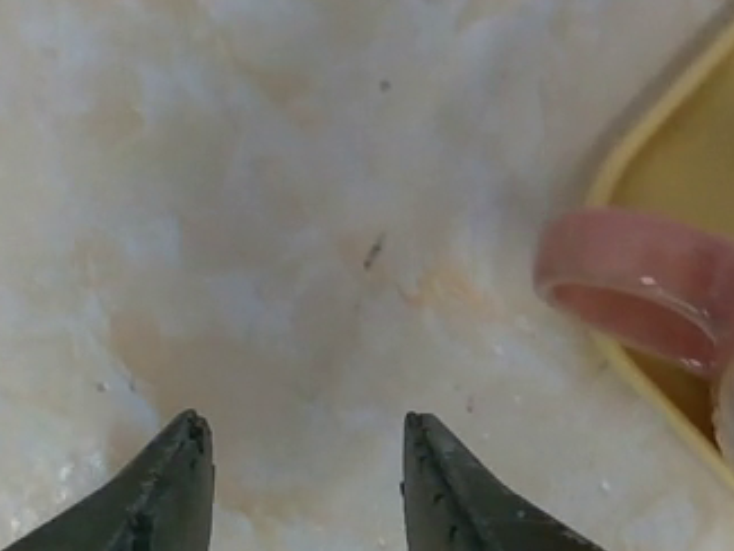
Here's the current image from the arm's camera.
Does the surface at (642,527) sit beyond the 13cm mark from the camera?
Yes
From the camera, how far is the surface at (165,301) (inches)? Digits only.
6.9
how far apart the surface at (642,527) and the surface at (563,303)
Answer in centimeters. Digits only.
6.4
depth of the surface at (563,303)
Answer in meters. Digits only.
0.164
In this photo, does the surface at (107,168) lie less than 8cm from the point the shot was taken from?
No
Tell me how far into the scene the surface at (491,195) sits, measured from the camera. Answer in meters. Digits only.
0.188
